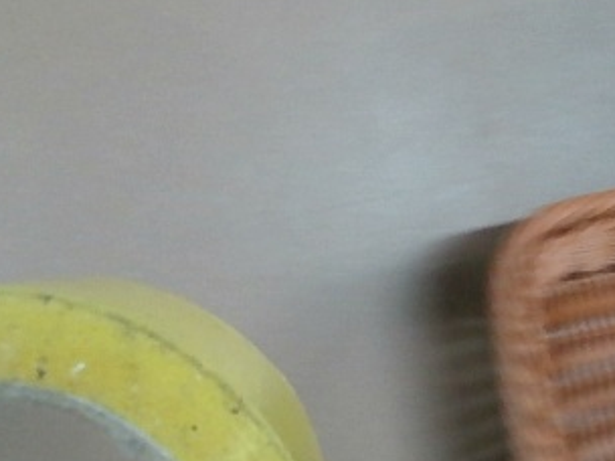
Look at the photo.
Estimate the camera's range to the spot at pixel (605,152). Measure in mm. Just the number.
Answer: 357
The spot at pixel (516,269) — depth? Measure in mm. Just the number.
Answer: 286
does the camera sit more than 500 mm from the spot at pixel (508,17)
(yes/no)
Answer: no
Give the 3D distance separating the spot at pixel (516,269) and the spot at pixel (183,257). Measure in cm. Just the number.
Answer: 13.5
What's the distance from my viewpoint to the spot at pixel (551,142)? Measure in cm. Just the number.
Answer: 35.3
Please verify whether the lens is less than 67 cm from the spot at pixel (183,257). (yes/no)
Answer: yes
